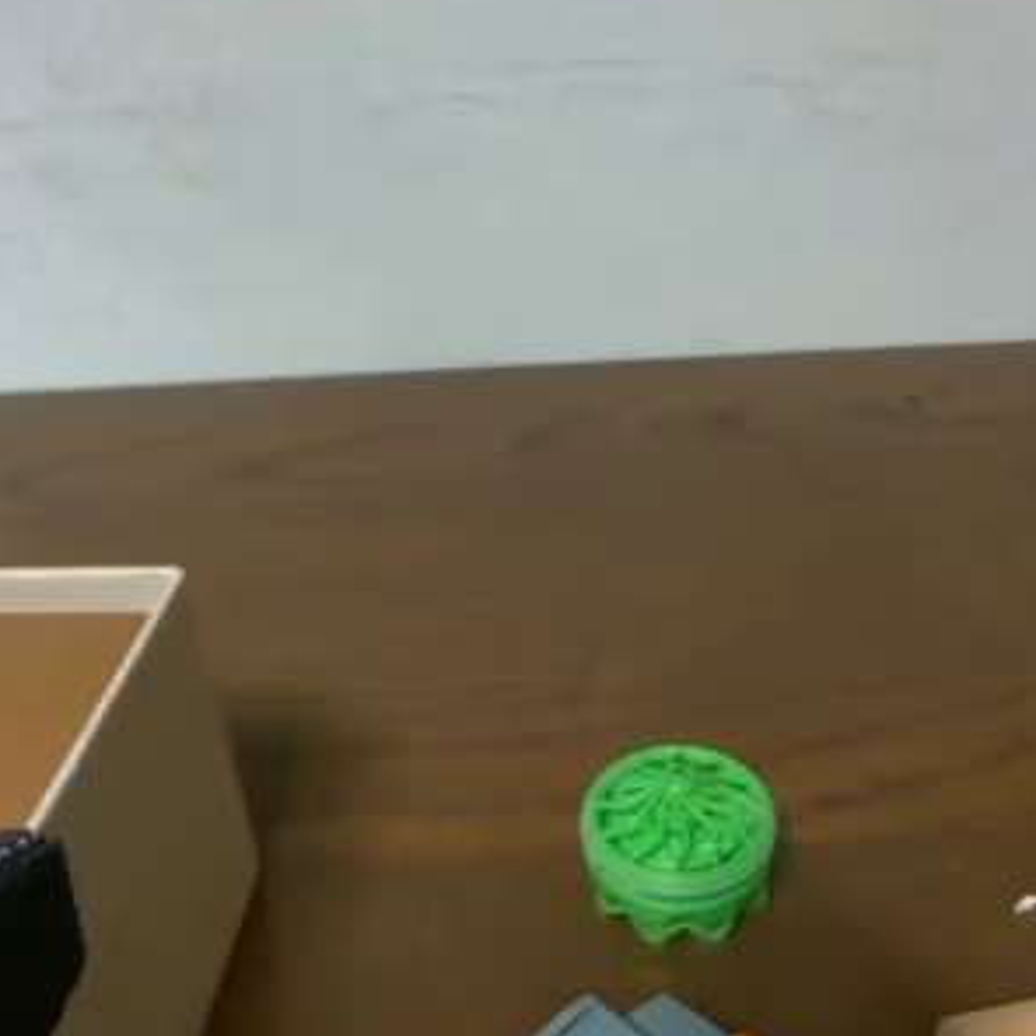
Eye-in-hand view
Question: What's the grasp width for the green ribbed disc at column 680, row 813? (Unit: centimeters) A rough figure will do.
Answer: Looks like 5 centimeters.

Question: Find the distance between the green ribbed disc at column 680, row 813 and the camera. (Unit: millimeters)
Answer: 298 millimeters from the camera.

